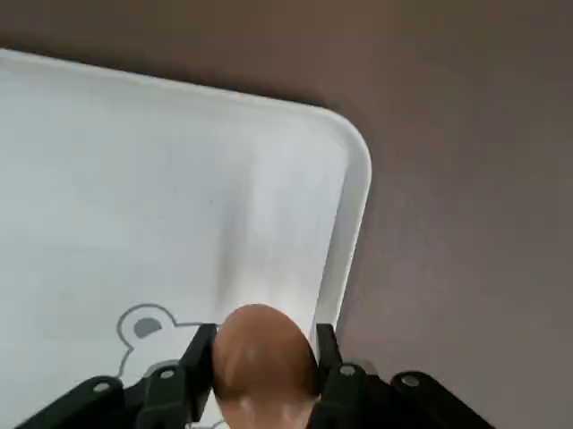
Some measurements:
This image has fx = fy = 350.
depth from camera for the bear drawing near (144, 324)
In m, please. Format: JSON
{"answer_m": 0.193}
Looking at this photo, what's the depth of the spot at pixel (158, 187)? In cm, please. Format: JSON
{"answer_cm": 17.4}
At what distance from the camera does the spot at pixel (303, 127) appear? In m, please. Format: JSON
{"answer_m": 0.176}
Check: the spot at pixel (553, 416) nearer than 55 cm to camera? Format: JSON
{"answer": true}
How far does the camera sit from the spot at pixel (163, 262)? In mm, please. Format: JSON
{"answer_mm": 185}
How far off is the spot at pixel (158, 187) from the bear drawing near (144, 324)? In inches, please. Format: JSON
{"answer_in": 3.1}
